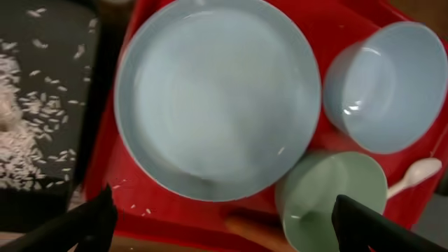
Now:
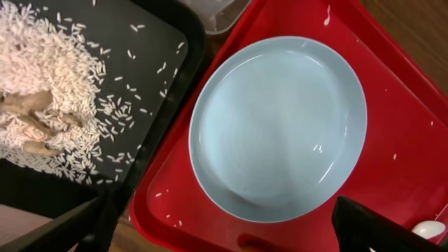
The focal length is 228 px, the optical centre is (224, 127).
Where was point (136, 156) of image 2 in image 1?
[78, 151]
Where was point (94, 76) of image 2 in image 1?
[7, 75]
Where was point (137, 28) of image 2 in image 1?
[38, 13]
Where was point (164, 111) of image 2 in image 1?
[95, 98]
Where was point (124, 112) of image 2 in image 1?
[52, 107]
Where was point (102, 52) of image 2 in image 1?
[6, 47]
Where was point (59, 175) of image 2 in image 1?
[4, 186]
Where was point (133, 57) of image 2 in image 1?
[45, 46]
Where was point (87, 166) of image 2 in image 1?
[31, 172]
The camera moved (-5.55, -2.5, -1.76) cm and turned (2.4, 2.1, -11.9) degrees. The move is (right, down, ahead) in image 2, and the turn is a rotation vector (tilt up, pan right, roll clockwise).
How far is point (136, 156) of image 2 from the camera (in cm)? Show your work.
Match in image 1: (78, 151)
Lens distortion: small
Corrected for the turn = (78, 151) rotated by (-2.4, -2.1, 11.9) degrees = (63, 129)
Disparity in x = 63 − 136 = -73 px
Pixels from centre = 63 − 224 = -161 px
Depth = (focal length × move right − pixels from centre × move ahead) / disparity = (228 × (-5.55) − (-161) × (-1.76)) / (-73) = (-1265.4 − 283.36) / (-73) = -1548.76 / (-73) = 21.2 cm
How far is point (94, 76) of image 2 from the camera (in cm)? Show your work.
Match in image 1: (7, 75)
Lens distortion: small
Corrected for the turn = (7, 75) rotated by (-2.4, -2.1, 11.9) degrees = (9, 38)
Disparity in x = 9 − 94 = -85 px
Pixels from centre = 9 − 224 = -215 px
Depth = (focal length × move right − pixels from centre × move ahead) / disparity = (228 × (-5.55) − (-215) × (-1.76)) / (-85) = (-1265.4 − 378.4) / (-85) = -1643.8 / (-85) = 19.3 cm
